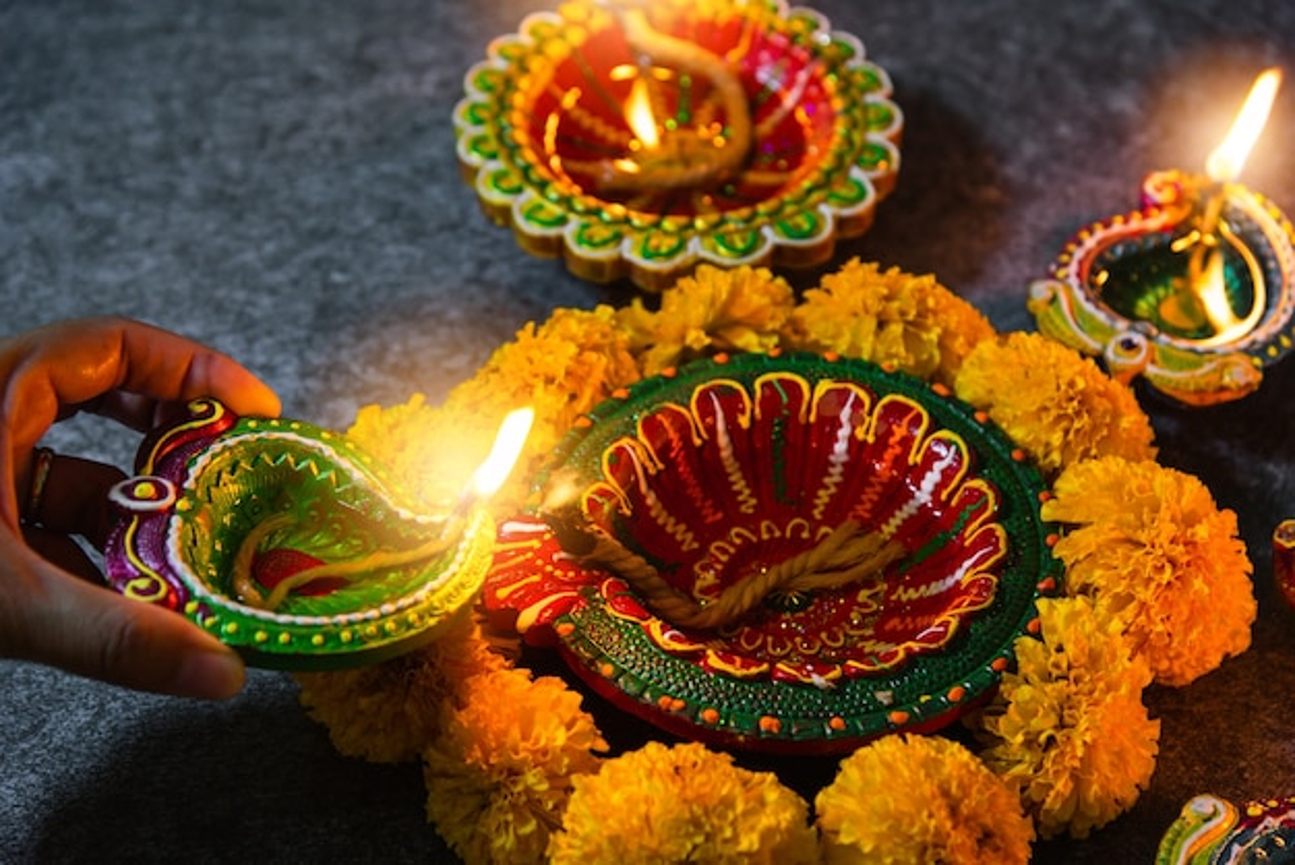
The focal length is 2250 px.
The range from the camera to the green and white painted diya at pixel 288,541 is 19.6 inches.
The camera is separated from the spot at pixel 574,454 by 20.8 inches.
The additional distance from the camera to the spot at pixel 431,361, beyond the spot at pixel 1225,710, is 3.4 inches.
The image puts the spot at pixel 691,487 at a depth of 21.2 inches.
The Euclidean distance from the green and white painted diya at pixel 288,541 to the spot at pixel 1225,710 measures 8.6 inches.
